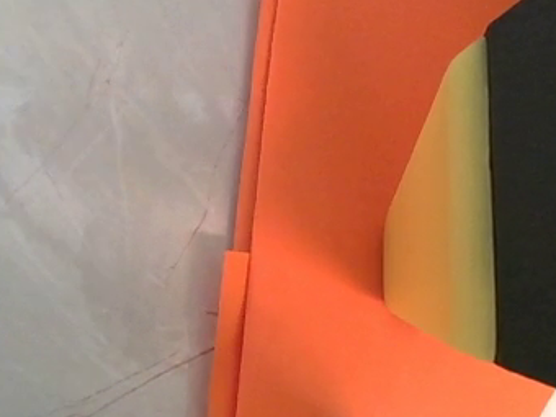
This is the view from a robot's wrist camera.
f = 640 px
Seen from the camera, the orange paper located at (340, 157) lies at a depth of 10.1 centimetres.
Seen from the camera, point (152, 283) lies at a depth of 8.4 centimetres.
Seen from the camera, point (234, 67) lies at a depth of 9.5 centimetres.
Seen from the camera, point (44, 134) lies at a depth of 8.0 centimetres.
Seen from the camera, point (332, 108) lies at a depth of 10.1 centimetres.
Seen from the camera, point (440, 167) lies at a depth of 7.5 centimetres.
